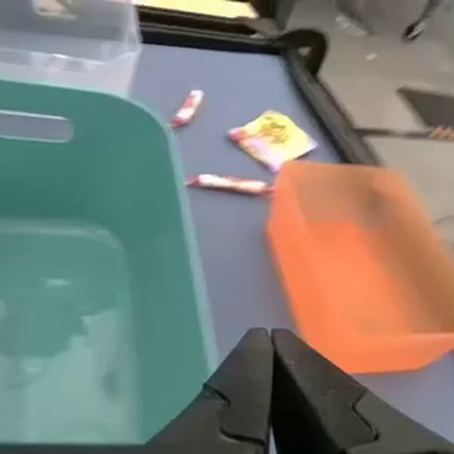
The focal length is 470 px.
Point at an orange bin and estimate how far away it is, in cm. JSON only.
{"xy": [381, 303], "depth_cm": 42.3}
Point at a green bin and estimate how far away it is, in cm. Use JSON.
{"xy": [0, 325], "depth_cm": 31.6}
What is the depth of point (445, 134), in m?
2.518
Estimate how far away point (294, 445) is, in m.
0.082
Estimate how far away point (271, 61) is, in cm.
66.8
